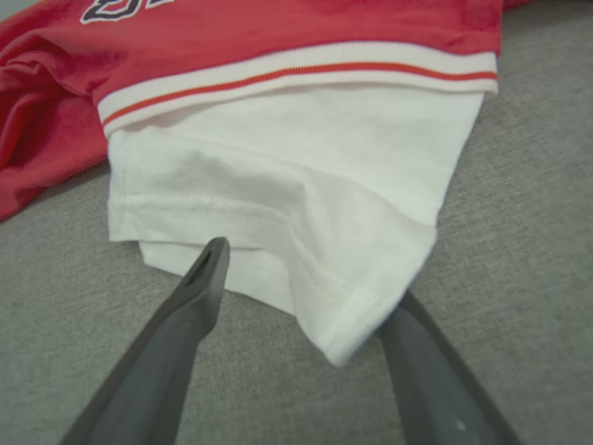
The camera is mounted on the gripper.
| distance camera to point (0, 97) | 141 mm |
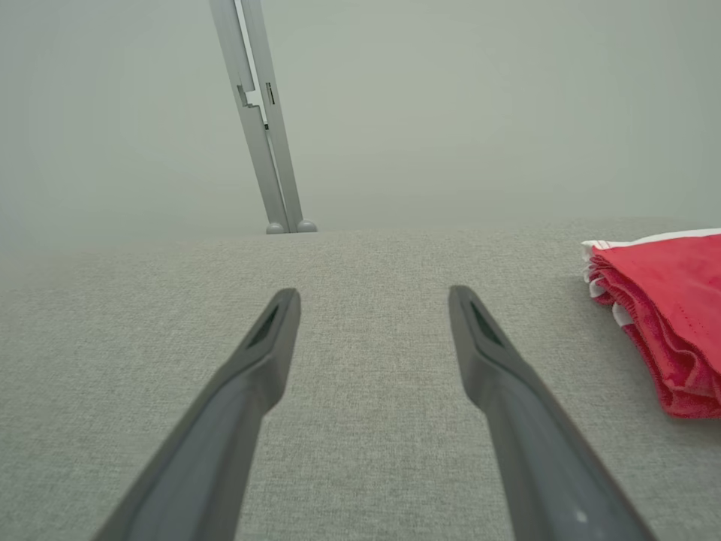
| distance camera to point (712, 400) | 174 mm |
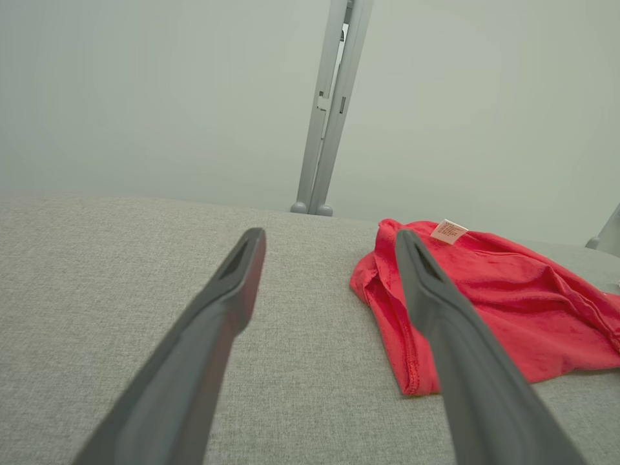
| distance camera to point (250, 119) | 659 mm |
